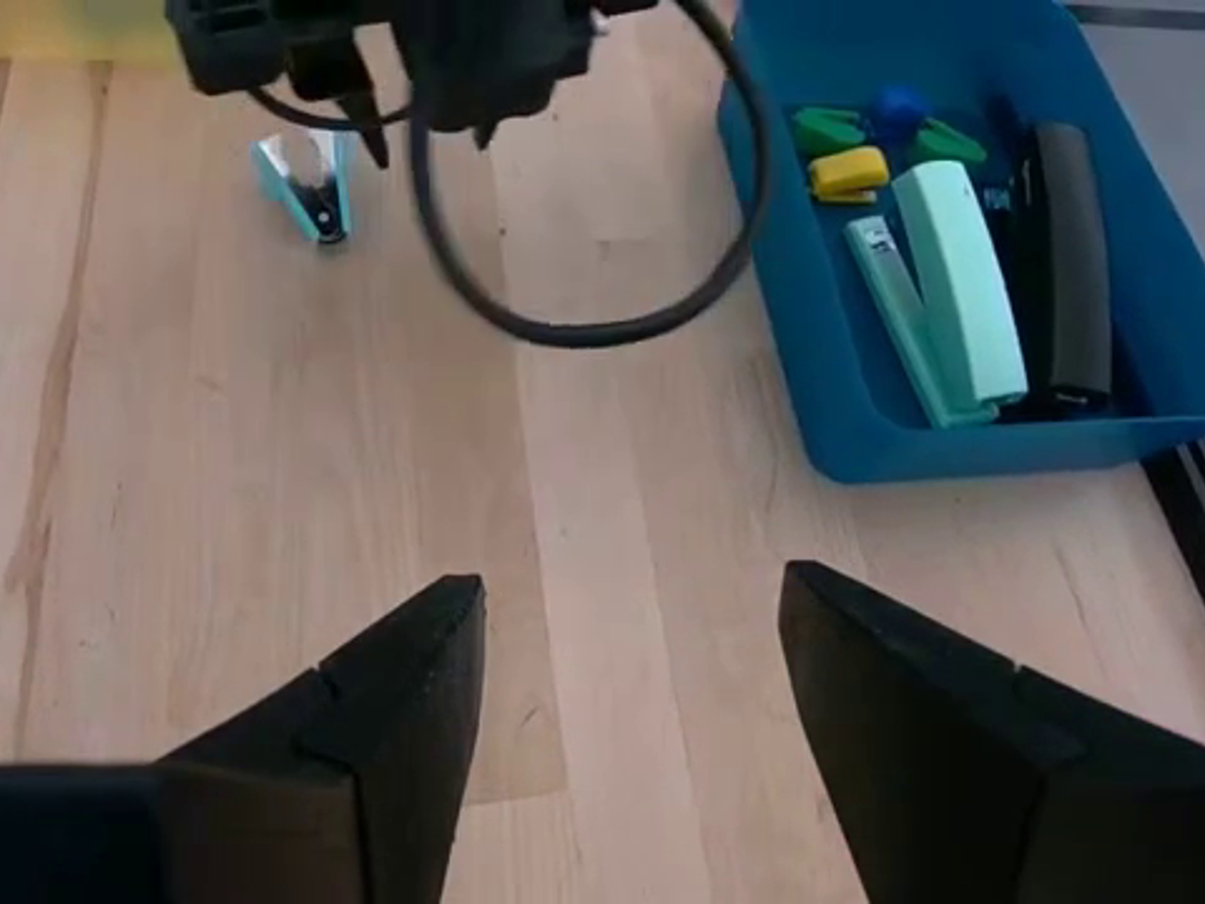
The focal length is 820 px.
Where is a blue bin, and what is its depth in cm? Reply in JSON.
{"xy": [977, 51], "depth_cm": 45.3}
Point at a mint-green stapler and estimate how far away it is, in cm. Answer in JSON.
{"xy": [947, 315], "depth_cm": 36.3}
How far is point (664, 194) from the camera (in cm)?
42.5
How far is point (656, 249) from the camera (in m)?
0.41
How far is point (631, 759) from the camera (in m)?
0.30
